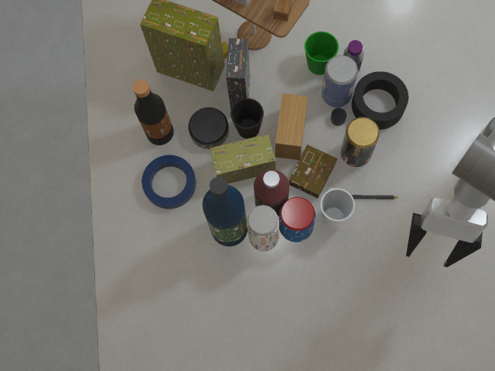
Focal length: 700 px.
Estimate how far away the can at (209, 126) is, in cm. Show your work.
True size ~ 8.5 cm
Endpoints: (189, 133), (228, 121)
Size in the image = sqrt((228 - 189)**2 + (133 - 121)**2) = 41 px
Distance = focal length * true size / size in the image = 700 * 8.5 / 41 = 145.1 cm
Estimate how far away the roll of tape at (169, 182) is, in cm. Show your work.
True size ~ 11.6 cm
Endpoints: (157, 158), (181, 205)
Size in the image = sqrt((181 - 157)**2 + (205 - 158)**2) = 53 px
Distance = focal length * true size / size in the image = 700 * 11.6 / 53 = 153.2 cm
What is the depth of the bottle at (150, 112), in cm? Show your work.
True size ~ 5.8 cm
Endpoints: (138, 117), (165, 106)
Size in the image = sqrt((165 - 138)**2 + (117 - 106)**2) = 29 px
Distance = focal length * true size / size in the image = 700 * 5.8 / 29 = 140.0 cm
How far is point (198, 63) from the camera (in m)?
1.43
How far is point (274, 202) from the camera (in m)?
1.33
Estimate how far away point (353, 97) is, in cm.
146.9
